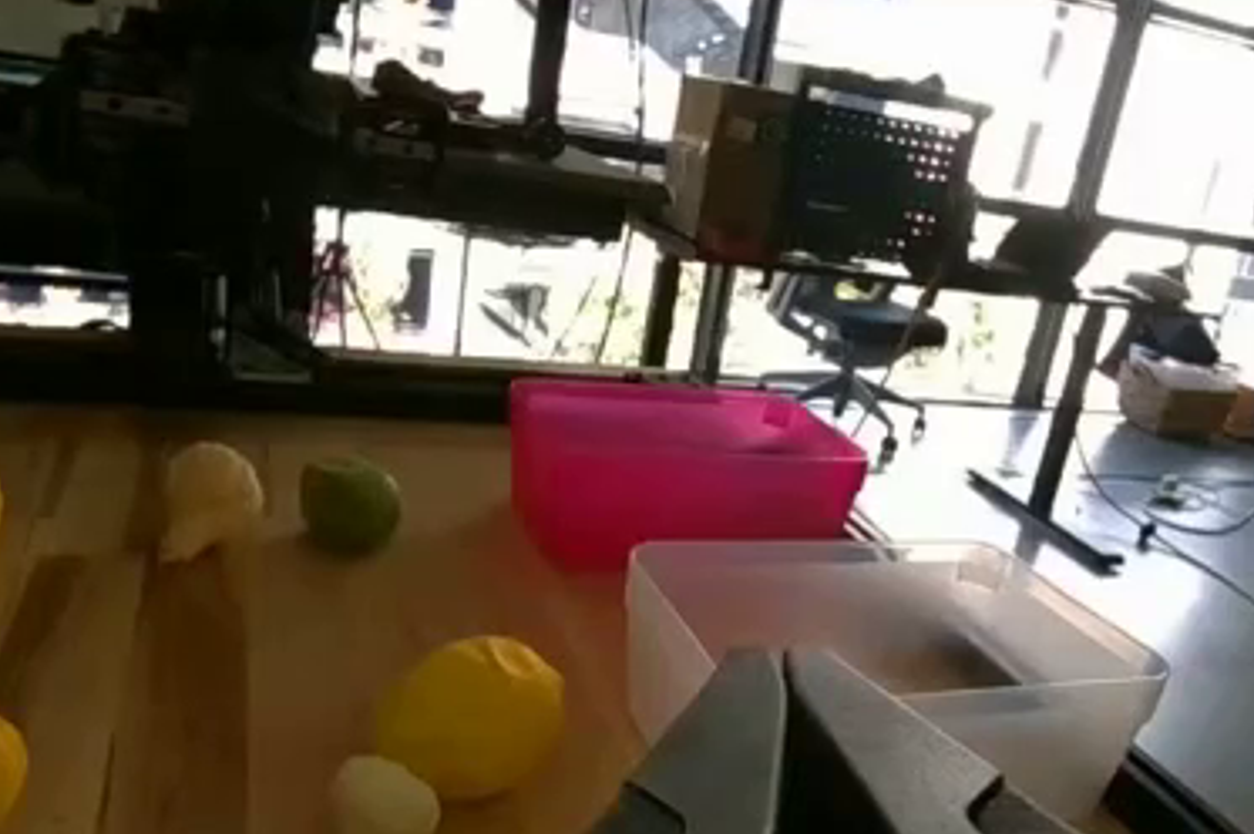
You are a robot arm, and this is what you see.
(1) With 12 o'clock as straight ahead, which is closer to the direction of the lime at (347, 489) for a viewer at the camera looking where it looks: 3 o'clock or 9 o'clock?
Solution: 9 o'clock.
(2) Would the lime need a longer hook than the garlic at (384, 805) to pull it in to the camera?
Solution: Yes.
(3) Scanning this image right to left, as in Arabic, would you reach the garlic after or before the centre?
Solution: After.
